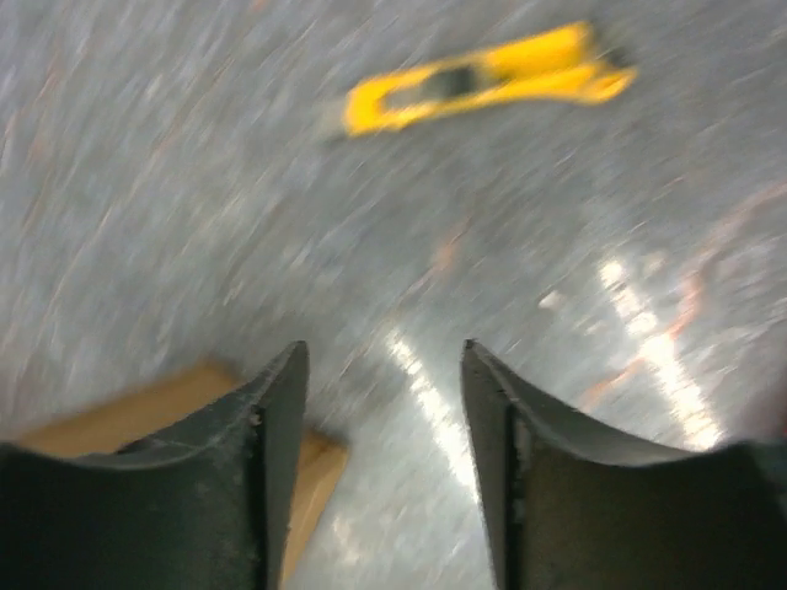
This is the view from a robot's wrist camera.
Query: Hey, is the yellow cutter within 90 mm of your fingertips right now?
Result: No
